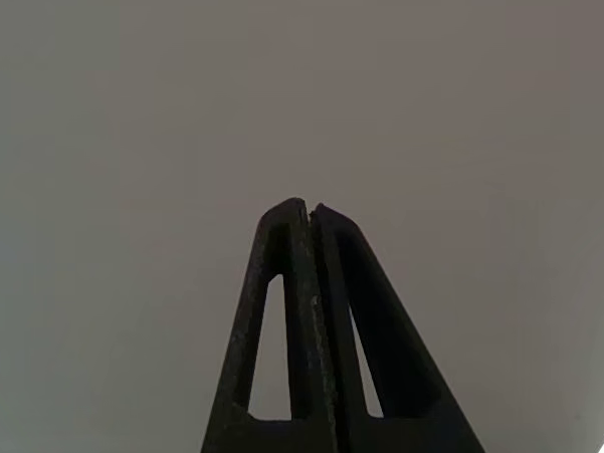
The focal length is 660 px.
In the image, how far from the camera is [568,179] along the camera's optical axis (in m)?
0.57

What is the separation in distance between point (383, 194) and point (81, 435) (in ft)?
1.63

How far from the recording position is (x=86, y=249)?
60.0 centimetres

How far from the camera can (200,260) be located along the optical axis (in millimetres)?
613

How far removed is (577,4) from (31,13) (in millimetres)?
391

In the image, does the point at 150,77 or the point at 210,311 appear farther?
the point at 210,311

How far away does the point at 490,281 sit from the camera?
643mm

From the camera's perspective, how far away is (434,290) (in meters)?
0.65

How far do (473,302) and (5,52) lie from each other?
18.98 inches

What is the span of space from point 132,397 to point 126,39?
16.98 inches

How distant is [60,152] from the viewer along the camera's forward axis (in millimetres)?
535

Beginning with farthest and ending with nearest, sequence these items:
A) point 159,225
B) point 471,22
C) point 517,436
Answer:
1. point 517,436
2. point 159,225
3. point 471,22

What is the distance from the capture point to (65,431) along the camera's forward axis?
2.553 ft

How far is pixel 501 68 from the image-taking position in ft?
1.67

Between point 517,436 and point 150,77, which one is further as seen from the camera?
point 517,436

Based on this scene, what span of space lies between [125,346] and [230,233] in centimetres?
19.6

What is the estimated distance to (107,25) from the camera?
1.549 feet

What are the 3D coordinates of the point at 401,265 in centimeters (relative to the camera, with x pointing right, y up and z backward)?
(9.2, -3.8, -62.4)

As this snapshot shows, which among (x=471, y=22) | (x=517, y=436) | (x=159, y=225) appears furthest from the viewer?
(x=517, y=436)

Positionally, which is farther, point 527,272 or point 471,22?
point 527,272

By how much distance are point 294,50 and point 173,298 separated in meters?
0.28

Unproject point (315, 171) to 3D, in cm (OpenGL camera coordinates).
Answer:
(0.9, 4.6, -55.8)

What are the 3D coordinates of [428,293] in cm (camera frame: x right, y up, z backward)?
(12.3, -6.7, -65.1)
